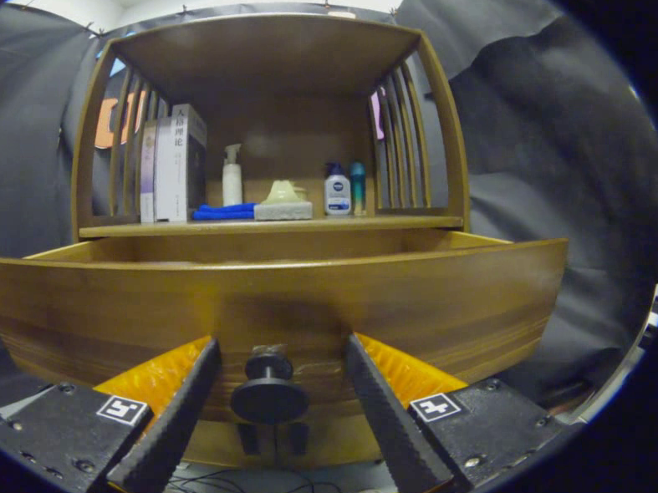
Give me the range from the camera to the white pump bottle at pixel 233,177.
About 55.1 centimetres.
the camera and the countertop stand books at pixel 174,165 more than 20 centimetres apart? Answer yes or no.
Yes.
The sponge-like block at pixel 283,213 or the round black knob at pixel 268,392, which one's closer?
The round black knob.
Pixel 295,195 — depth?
About 32.3 centimetres.
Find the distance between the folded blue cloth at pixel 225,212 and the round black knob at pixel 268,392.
About 42.4 centimetres.
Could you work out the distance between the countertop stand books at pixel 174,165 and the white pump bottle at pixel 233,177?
About 15.3 centimetres.
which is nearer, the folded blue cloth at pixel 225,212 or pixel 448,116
Pixel 448,116.
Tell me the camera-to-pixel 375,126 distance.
About 60.9 centimetres.
